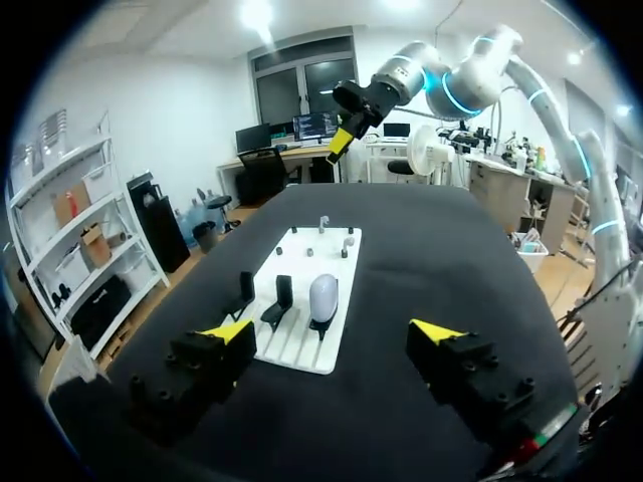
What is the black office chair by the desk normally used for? It is used for sitting on while working at the desk.
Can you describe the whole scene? A large table with a black covering stands in a bright, white-walled room, and a white board with black holders, small grey pieces and a pale rounded object rests on it. A white robot arm with glowing blue rings reaches over from the right, while black gripper jaws with yellow tips are in the foreground. Around the room are a white shelving unit with boxes, desks with monitors, and a window at the back.
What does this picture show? A black-covered table in a workshop or lab, with a white board holding small objects on it, gripper jaws with yellow tips in the foreground and a robot arm reaching in from the right.
With pixel [189, 335] as zero, what's the depth of pixel [374, 339]? In inches, please. Just the number. 6
Between pixel [284, 145] and the case @ [322, 297], which is at greater depth? pixel [284, 145]
